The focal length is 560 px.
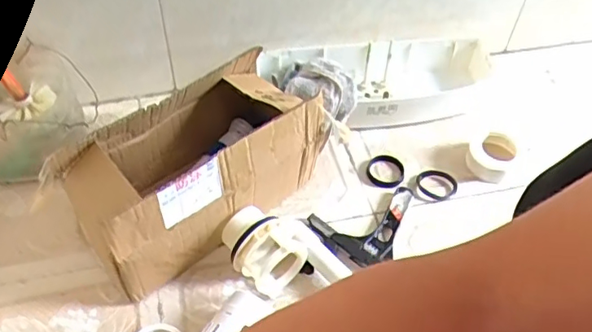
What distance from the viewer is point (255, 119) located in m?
0.79

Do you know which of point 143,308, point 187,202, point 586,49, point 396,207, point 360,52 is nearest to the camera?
point 187,202

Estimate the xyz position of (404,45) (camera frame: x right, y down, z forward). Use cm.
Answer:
(17.1, -19.0, 88.7)

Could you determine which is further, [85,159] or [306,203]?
[306,203]

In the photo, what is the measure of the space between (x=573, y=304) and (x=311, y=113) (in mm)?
497

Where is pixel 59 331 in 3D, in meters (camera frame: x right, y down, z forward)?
(-0.276, 0.193, 0.655)

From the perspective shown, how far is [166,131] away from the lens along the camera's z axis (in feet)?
2.44

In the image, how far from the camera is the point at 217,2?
2.627 feet

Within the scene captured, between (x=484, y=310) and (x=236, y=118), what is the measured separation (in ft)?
2.04

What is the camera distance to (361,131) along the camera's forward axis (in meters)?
0.87

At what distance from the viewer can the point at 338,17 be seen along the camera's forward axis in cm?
91.6

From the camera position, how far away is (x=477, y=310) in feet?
0.71

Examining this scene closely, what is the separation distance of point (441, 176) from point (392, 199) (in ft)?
0.29

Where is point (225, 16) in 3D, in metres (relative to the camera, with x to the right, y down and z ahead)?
(-0.103, -0.220, 0.830)

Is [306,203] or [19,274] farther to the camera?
[306,203]

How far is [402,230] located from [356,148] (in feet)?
0.51

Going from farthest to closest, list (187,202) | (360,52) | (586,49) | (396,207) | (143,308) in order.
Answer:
(586,49), (360,52), (396,207), (143,308), (187,202)

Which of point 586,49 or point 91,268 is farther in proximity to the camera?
point 586,49

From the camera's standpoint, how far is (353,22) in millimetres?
910

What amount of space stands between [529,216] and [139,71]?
0.73 metres

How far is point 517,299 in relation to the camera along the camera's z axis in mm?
213

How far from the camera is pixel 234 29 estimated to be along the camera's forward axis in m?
0.85

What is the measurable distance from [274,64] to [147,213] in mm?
396
